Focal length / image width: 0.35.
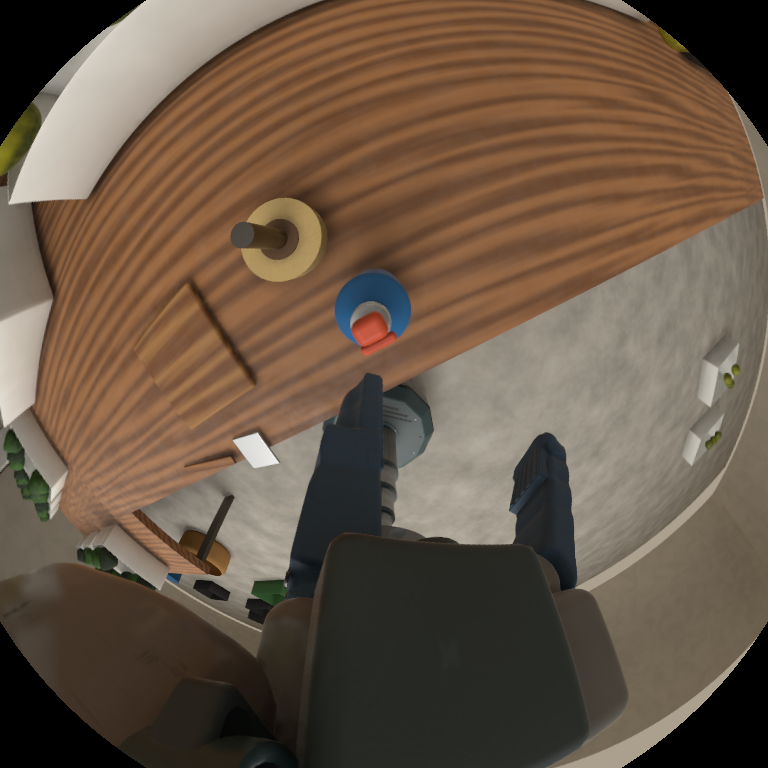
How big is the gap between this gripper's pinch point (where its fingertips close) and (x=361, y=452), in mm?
68

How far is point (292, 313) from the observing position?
45.6 cm

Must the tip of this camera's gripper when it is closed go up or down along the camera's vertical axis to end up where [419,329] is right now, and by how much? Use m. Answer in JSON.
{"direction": "up", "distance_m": 0.106}

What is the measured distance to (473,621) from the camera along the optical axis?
0.021 meters

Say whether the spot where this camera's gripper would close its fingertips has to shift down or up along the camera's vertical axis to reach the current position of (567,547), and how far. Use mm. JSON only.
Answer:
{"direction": "down", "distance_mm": 45}

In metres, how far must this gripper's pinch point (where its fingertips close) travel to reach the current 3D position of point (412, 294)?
0.340

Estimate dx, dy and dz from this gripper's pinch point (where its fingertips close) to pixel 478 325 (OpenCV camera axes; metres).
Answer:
(0.176, -0.116, 0.318)

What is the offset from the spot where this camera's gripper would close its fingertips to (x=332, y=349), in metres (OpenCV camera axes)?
(-0.090, -0.073, 0.337)

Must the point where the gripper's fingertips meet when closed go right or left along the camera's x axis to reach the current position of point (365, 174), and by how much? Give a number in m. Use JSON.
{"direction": "left", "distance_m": 0.026}

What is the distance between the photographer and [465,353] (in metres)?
1.274

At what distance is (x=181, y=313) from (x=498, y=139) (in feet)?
2.233

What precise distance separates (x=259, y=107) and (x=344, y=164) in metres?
0.227

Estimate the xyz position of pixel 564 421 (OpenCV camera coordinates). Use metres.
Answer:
(1.158, 0.241, 1.471)

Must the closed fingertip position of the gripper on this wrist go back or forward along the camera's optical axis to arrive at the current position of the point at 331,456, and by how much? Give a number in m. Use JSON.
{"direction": "back", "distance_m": 0.072}

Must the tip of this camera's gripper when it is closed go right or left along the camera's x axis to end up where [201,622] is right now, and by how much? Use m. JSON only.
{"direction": "left", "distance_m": 0.023}

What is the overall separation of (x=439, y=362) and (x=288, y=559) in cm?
265.1

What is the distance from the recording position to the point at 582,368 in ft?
4.294

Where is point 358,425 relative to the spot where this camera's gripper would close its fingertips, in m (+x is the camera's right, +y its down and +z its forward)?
(-0.005, 0.006, -0.050)

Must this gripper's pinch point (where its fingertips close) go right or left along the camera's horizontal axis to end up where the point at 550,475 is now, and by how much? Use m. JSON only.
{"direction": "right", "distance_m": 0.081}

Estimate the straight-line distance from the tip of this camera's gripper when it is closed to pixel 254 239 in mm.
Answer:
246
